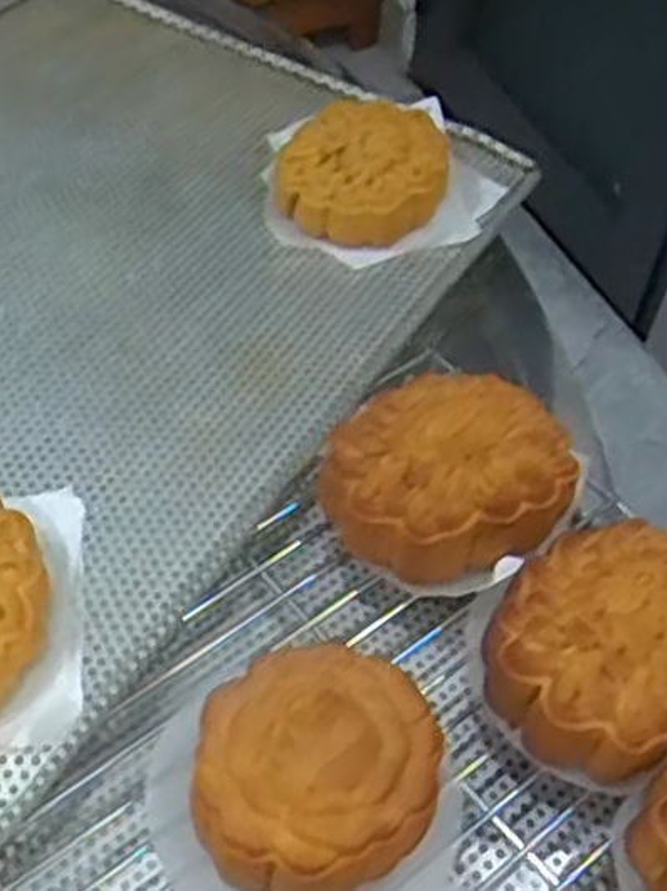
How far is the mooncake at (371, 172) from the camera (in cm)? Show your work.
Edge pixels: (272, 170), (449, 170)
Actual span: about 8.4 cm
Span in pixels = 449 - 272 = 177 px
Focal length: about 1120 px
Depth = focal length * actual span / span in pixels = 1120 * 8.4 / 177 = 53.2 cm
